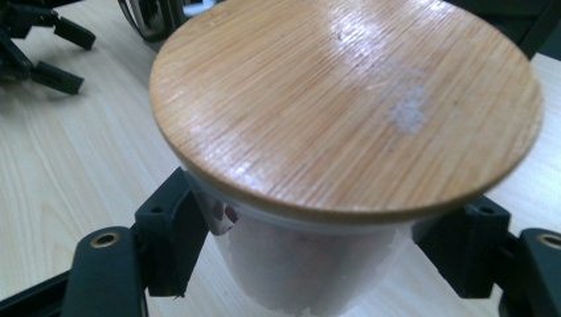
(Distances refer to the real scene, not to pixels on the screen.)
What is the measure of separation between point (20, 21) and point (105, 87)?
0.393 feet

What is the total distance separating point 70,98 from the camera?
31.2 centimetres

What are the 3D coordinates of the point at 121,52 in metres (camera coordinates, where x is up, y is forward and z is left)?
(0.140, 0.375, 0.209)

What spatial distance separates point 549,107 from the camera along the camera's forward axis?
287 mm

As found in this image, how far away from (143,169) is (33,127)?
13.8cm

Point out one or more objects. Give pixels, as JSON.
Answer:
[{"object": "lid", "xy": [344, 105]}]

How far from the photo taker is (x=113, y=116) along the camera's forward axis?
0.292m

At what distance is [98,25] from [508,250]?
53.0cm

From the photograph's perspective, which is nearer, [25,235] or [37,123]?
[25,235]

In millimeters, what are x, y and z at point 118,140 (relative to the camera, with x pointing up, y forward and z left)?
(17, 269, 152)

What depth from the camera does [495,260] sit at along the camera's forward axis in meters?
0.067

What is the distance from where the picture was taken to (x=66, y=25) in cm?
35.3

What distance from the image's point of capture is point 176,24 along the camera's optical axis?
25.8cm

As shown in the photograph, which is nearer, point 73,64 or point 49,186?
point 49,186

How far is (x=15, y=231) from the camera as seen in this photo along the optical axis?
21.0cm

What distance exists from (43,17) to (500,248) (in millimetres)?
468

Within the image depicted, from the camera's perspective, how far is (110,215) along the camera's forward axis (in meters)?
0.218
